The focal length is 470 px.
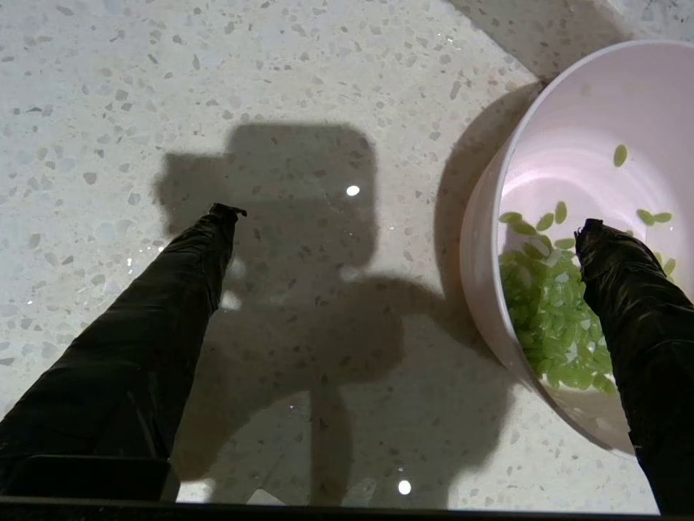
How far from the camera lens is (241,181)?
0.157m

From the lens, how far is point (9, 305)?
0.138 m

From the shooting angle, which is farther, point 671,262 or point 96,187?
point 671,262

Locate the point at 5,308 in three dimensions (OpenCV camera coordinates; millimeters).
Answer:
(-99, 14, 138)

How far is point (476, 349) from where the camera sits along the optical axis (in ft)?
0.568

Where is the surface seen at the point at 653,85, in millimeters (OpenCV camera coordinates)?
(106, -60, 160)

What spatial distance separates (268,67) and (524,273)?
0.119m

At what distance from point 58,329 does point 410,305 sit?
112mm

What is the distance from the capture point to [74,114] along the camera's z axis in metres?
0.146

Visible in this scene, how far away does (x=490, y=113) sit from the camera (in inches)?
7.10

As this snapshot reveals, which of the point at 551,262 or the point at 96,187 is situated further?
the point at 551,262

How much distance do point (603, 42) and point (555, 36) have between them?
0.088ft

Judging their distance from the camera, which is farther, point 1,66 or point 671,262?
point 671,262

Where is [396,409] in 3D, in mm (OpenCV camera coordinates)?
(17, 52, 164)

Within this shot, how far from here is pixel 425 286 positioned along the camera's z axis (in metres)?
0.170

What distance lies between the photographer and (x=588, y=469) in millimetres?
181

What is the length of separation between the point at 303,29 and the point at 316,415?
134 mm

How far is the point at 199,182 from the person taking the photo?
154mm

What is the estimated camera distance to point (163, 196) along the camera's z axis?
0.495ft

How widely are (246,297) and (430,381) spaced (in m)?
0.072

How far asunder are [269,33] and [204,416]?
0.130 metres
